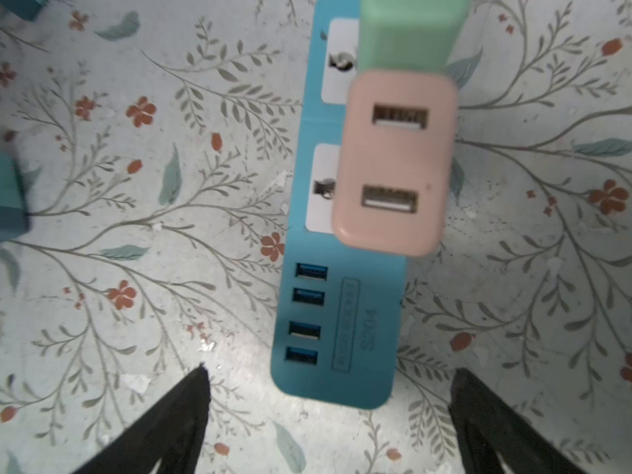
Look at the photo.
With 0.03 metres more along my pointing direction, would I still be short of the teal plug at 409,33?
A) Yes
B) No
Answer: B) No
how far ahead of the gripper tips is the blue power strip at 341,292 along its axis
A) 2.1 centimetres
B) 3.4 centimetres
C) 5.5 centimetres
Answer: A) 2.1 centimetres
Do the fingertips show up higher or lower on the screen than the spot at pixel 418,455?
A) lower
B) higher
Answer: B) higher
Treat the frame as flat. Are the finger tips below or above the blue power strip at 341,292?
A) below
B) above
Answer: A) below
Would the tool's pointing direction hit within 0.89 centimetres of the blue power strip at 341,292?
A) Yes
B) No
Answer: B) No
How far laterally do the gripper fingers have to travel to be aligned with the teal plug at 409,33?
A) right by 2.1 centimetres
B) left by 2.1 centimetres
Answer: A) right by 2.1 centimetres
